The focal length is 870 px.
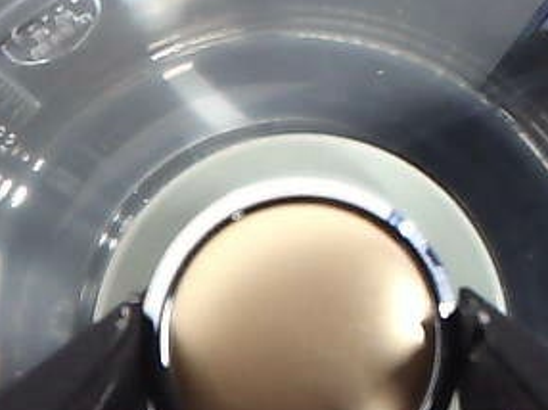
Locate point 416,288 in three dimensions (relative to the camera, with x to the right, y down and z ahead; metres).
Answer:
(0.019, 0.011, 0.118)

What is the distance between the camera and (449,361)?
0.389 ft

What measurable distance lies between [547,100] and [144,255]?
91 mm

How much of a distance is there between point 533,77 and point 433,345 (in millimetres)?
81

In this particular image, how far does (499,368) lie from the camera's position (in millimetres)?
108

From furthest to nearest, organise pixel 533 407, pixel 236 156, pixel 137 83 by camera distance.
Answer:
1. pixel 137 83
2. pixel 236 156
3. pixel 533 407

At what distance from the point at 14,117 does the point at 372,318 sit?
3.57 inches

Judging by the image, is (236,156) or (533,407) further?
(236,156)

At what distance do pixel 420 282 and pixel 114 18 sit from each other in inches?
3.50

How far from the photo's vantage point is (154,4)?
0.173 metres

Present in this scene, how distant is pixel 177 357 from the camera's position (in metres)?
0.118

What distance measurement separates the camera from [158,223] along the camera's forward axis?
13.8 cm

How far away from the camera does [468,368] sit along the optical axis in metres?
0.119

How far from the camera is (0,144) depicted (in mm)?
173

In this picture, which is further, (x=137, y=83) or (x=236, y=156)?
(x=137, y=83)

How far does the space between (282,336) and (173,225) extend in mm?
28

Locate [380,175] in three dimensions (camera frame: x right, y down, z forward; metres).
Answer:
(0.017, -0.005, 0.137)

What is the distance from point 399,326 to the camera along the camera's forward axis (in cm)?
11.7

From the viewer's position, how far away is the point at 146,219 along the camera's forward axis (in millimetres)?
141

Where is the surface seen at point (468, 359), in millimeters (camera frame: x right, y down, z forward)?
(26, 21, 119)

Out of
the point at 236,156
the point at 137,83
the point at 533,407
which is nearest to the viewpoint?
the point at 533,407
